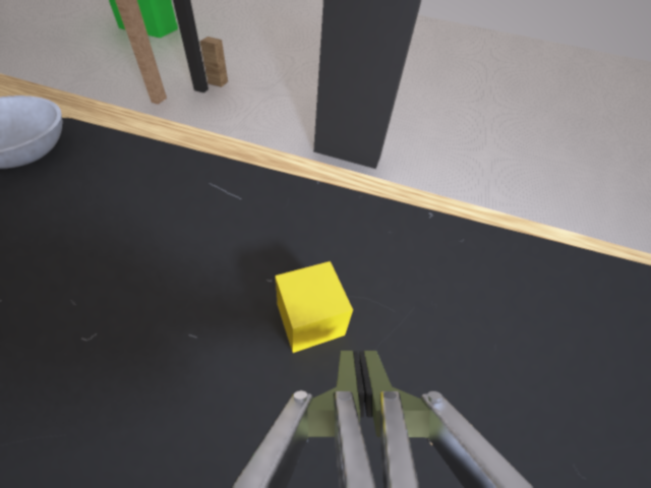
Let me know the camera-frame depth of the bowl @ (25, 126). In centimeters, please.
Somewhere near 27.0 centimeters.
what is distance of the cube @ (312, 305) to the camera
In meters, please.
0.160 meters from the camera.
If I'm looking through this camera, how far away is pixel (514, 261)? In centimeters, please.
23.1 centimeters or so.
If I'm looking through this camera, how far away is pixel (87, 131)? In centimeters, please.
Somewhere near 28.5 centimeters.
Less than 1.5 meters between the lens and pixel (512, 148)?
Nope.
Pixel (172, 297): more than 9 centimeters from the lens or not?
Yep.
